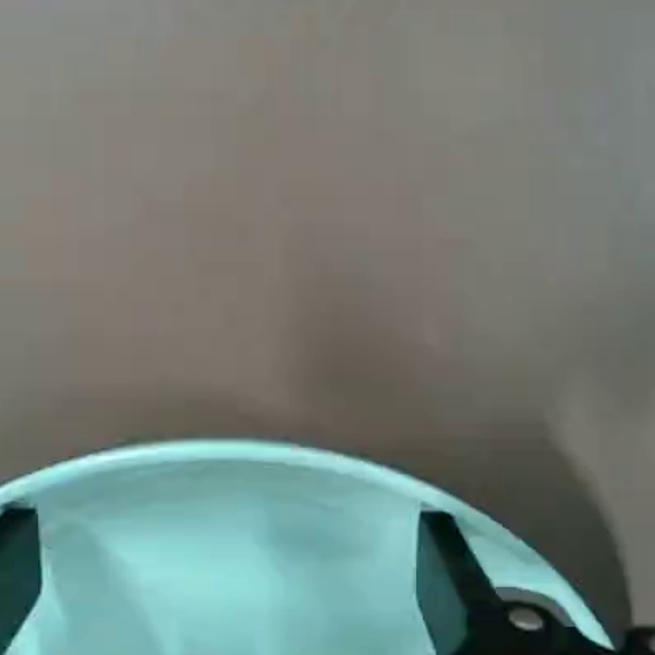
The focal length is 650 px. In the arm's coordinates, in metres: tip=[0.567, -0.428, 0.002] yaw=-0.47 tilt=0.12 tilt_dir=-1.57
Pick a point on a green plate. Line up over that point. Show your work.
Green plate: at (231, 508)
Where the gripper would land: (232, 519)
Offset right in the picture ≈ -0.001 m
Offset up in the picture ≈ 0.006 m
Picture right, in the arm's axes = (cos(yaw), sin(yaw)) = (cos(-0.47), sin(-0.47)) = (0.892, -0.453)
Picture up, in the arm's axes = (-sin(yaw), cos(yaw)) = (0.453, 0.892)
Move = offset right × picture right + offset up × picture up = -0.001 × (0.892, -0.453) + 0.006 × (0.453, 0.892) = (0.002, 0.006) m
Target = tip + move = (0.567, -0.428) + (0.002, 0.006) = (0.569, -0.422) m
Length of the move = √(0.002² + 0.006²) = 0.006 m
Lined up to begin with (within 0.02 m)? 0.006 < 0.02, so yes
